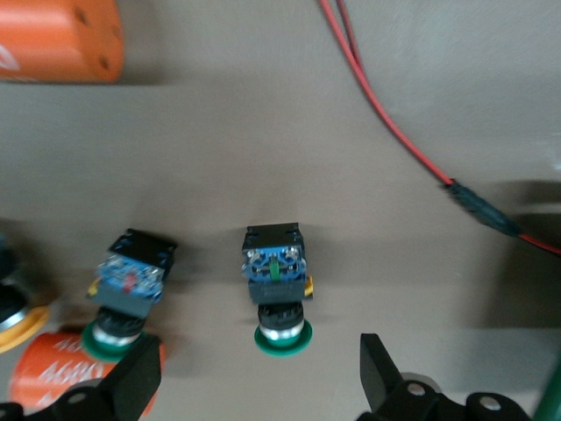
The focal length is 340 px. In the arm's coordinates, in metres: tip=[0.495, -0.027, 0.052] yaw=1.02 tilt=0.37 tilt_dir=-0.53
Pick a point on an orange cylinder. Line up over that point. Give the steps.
Orange cylinder: at (53, 39)
Spot straight below the gripper: (264, 291)
Error right in the image ≈ -0.077 m
Error up in the image ≈ 0.132 m
Image right, in the arm's axes = (cos(yaw), sin(yaw)) = (cos(1.02), sin(1.02)) = (0.523, 0.852)
Image up, in the arm's axes = (-sin(yaw), cos(yaw)) = (-0.852, 0.523)
Move = error right × image right + error up × image up = -0.077 × (0.523, 0.852) + 0.132 × (-0.852, 0.523) = (-0.153, 0.003) m
Goal = tip + move = (0.495, -0.027) + (-0.153, 0.003) = (0.342, -0.024) m
Length of the move = √((-0.153)² + 0.003²) = 0.153 m
Lined up already (within 0.02 m)? 0.153 ≥ 0.02, so no
